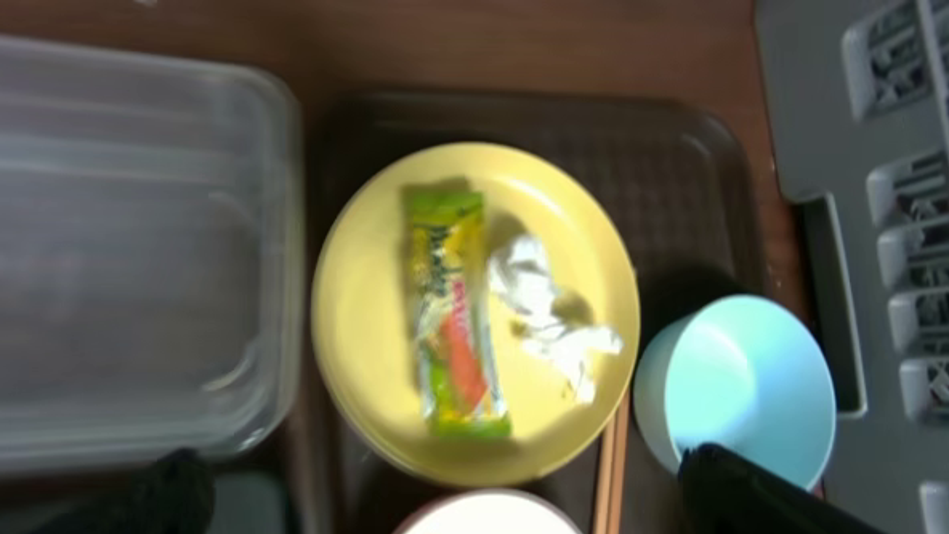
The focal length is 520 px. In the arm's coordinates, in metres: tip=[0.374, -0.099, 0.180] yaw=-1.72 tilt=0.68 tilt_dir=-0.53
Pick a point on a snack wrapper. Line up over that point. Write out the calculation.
Snack wrapper: pixel (462, 400)
Where the gripper would land: (341, 412)
Error right in the picture: about 0.063 m
Error up in the picture: about 0.005 m
Picture right, in the arm's axes = (cos(yaw), sin(yaw)) = (cos(-1.72), sin(-1.72)) = (-0.149, -0.989)
Picture up, in the arm's axes = (-sin(yaw), cos(yaw)) = (0.989, -0.149)
Move = error right * picture right + error up * picture up = 0.063 * (-0.149, -0.989) + 0.005 * (0.989, -0.149) = (-0.004, -0.063) m
New position = tip + move = (0.374, -0.099) + (-0.004, -0.063) = (0.370, -0.162) m
Distance to move = sqrt((-0.004)^2 + (-0.063)^2) = 0.063 m
Lined up before moving (within 0.02 m)? 0.063 >= 0.02, so no
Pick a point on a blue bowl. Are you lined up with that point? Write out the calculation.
Blue bowl: pixel (733, 390)
Where the gripper would land: (341, 412)
Error right in the picture: about 0.250 m
Error up in the picture: about 0.010 m
Picture right, in the arm's axes = (cos(yaw), sin(yaw)) = (cos(-1.72), sin(-1.72)) = (-0.149, -0.989)
Picture up, in the arm's axes = (-sin(yaw), cos(yaw)) = (0.989, -0.149)
Move = error right * picture right + error up * picture up = 0.250 * (-0.149, -0.989) + 0.010 * (0.989, -0.149) = (-0.027, -0.249) m
New position = tip + move = (0.374, -0.099) + (-0.027, -0.249) = (0.347, -0.348) m
Distance to move = sqrt((-0.027)^2 + (-0.249)^2) = 0.250 m
Lined up (within 0.02 m)? 0.250 >= 0.02, so no
